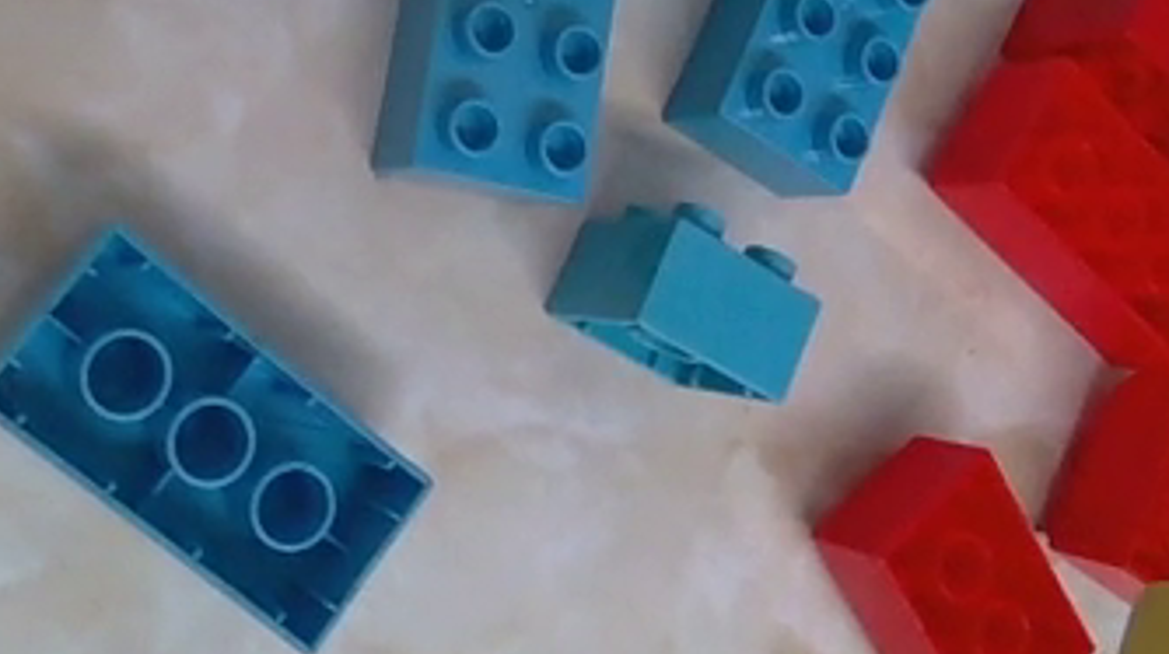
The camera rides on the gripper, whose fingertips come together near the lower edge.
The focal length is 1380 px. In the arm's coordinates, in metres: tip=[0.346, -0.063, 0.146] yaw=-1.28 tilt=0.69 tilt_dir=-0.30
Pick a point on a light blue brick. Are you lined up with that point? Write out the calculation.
Light blue brick: at (495, 82)
Spot straight below the gripper: (95, 450)
Gap right in the picture ~ 0.062 m
Gap up in the picture ~ 0.057 m
Picture right, in the arm's axes = (cos(yaw), sin(yaw)) = (cos(-1.28), sin(-1.28)) = (0.287, -0.958)
Picture up, in the arm's axes = (-sin(yaw), cos(yaw)) = (0.958, 0.287)
Move = gap right * picture right + gap up * picture up = 0.062 * (0.287, -0.958) + 0.057 * (0.958, 0.287) = (0.072, -0.043) m
New position = tip + move = (0.346, -0.063) + (0.072, -0.043) = (0.418, -0.106) m
Length of the move = sqrt(0.072**2 + (-0.043)**2) = 0.084 m
Lined up (within 0.02 m)? 0.084 >= 0.02, so no
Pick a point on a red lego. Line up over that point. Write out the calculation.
Red lego: at (946, 578)
Spot straight below the gripper: (95, 450)
Gap right in the picture ~ 0.153 m
Gap up in the picture ~ -0.029 m
Picture right, in the arm's axes = (cos(yaw), sin(yaw)) = (cos(-1.28), sin(-1.28)) = (0.287, -0.958)
Picture up, in the arm's axes = (-sin(yaw), cos(yaw)) = (0.958, 0.287)
Move = gap right * picture right + gap up * picture up = 0.153 * (0.287, -0.958) + (-0.029) * (0.958, 0.287) = (0.016, -0.155) m
New position = tip + move = (0.346, -0.063) + (0.016, -0.155) = (0.362, -0.218) m
Length of the move = sqrt(0.016**2 + (-0.155)**2) = 0.156 m
Already lined up (within 0.02 m)? 0.156 >= 0.02, so no
